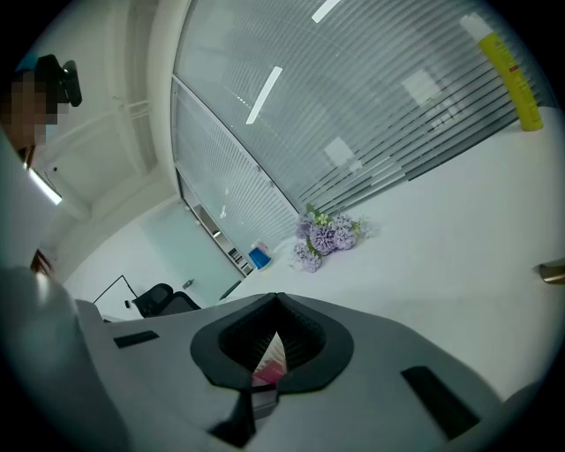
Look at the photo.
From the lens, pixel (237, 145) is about 23.2in away.
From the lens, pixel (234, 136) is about 22.7in away.
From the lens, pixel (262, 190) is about 26.8in away.
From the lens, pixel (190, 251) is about 76.9in away.
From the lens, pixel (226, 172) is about 31.3in away.
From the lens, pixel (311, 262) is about 10.9in away.
